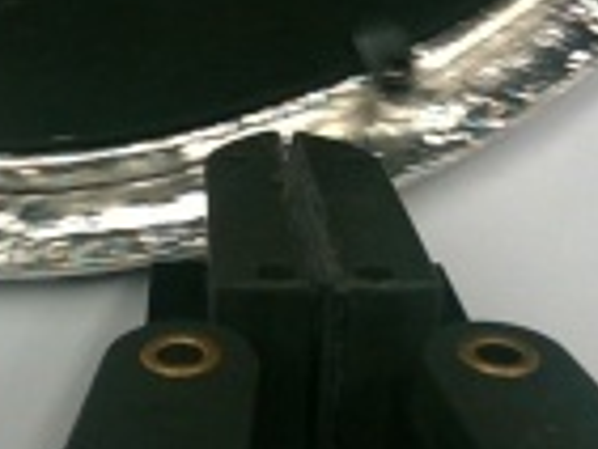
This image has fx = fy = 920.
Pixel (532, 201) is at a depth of 12cm.
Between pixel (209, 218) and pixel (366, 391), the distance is 2cm.
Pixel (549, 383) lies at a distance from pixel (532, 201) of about 6cm.
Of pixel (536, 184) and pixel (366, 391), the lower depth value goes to pixel (366, 391).
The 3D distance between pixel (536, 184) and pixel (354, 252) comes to 5cm.
